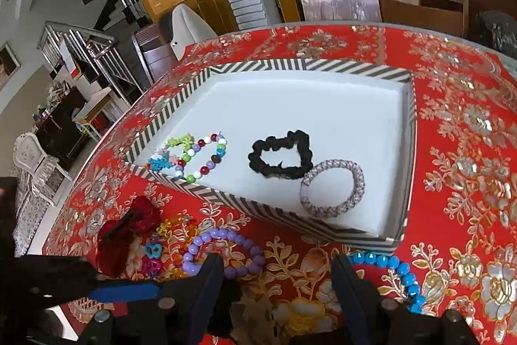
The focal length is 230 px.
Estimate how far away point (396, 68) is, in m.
0.22
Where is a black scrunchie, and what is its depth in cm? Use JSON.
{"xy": [297, 137], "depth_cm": 22.7}
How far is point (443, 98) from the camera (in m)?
0.23
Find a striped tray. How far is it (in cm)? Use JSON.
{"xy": [326, 231], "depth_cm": 15.8}
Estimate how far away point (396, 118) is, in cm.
22.6
